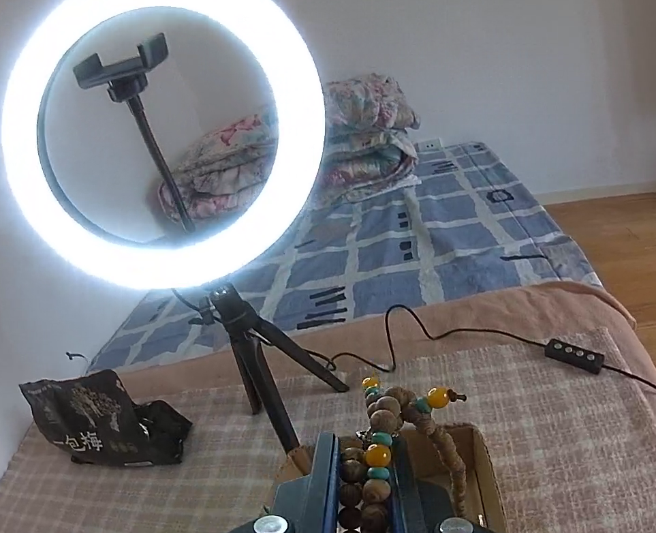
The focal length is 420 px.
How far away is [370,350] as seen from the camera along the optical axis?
523mm

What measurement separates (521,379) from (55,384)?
55.5 cm

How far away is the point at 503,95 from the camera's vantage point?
1.39 meters

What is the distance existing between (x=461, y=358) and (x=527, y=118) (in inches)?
51.87

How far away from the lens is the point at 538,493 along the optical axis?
0.904 ft

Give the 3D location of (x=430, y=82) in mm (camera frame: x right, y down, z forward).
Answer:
(363, -695, 1419)

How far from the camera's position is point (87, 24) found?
21.5 centimetres

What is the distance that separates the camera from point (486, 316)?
0.51 metres

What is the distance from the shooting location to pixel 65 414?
454mm

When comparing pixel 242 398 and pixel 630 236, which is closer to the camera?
pixel 242 398

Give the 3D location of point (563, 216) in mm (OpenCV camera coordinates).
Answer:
(880, -220, 1407)

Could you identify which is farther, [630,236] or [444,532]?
[630,236]

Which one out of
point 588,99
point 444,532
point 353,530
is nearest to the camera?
point 444,532

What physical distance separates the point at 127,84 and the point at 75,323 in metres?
0.76

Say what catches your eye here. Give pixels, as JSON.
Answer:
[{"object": "long wooden bead necklace", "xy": [377, 476]}]

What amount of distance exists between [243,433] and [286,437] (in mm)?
105

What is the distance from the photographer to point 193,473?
42.2 cm

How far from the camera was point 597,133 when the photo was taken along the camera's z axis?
1360mm
